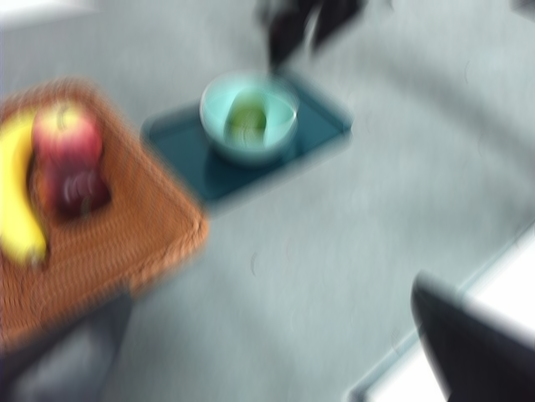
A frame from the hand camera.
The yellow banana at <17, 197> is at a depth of 14.7in.
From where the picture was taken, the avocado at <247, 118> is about 18.7in away.
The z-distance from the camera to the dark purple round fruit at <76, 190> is 14.5in.
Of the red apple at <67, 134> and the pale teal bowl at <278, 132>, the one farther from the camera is the pale teal bowl.
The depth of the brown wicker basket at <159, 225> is 15.9in.
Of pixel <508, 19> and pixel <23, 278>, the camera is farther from pixel <508, 19>.
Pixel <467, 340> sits 3.6in from the camera.
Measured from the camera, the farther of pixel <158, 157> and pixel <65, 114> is pixel <158, 157>.
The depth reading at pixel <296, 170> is 19.3in.
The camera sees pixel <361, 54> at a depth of 26.7in.
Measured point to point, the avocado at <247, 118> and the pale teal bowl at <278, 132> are 1.8in apart.
